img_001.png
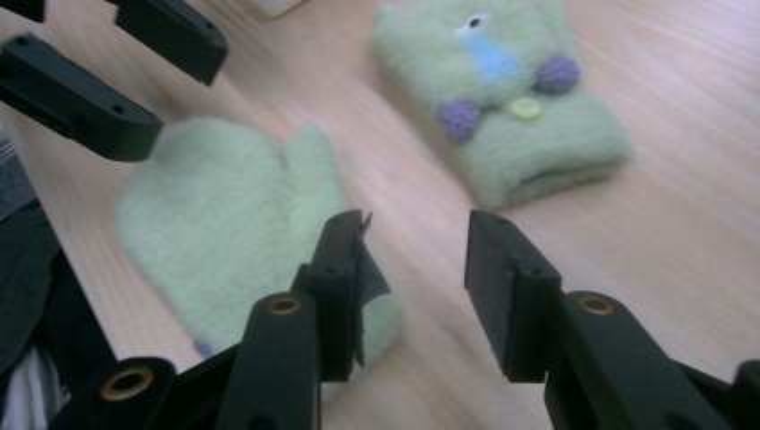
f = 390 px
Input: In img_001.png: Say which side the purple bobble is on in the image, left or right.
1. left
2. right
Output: 2
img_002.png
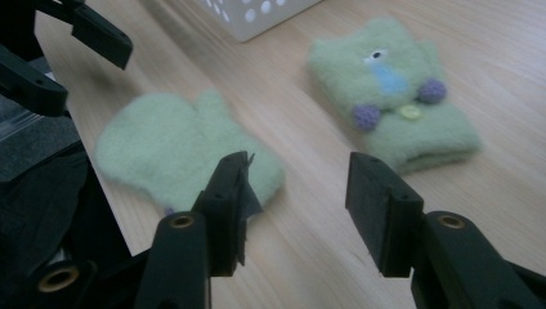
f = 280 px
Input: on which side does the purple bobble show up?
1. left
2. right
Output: 2
